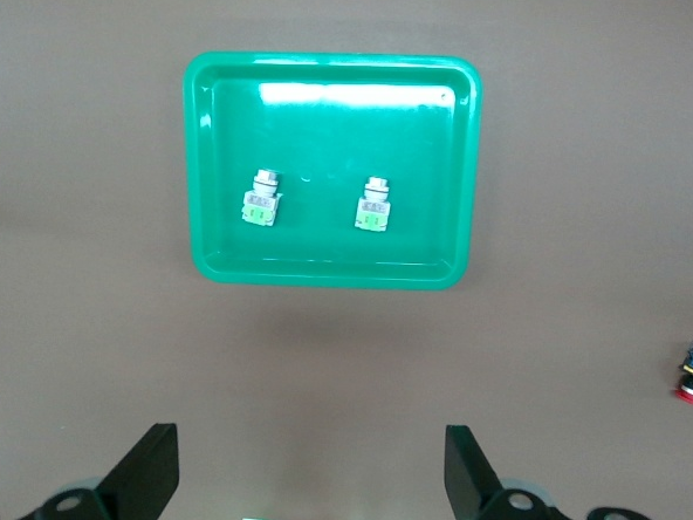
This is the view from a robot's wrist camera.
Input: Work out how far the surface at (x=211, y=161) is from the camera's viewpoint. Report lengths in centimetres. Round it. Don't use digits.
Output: fifty-four centimetres
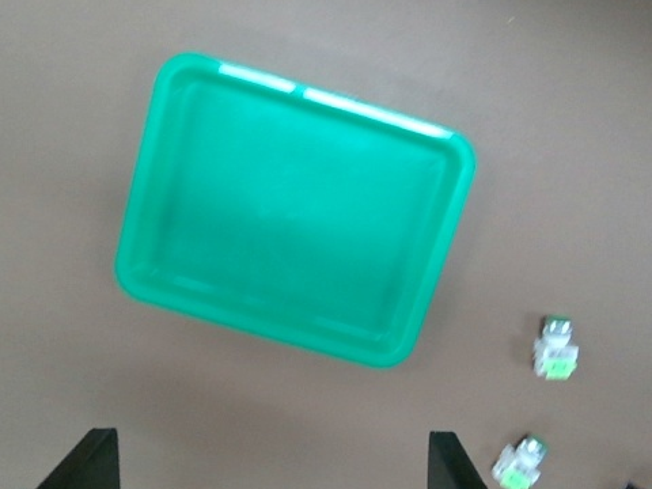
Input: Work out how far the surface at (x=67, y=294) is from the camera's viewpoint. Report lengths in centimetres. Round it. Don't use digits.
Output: fifty-nine centimetres
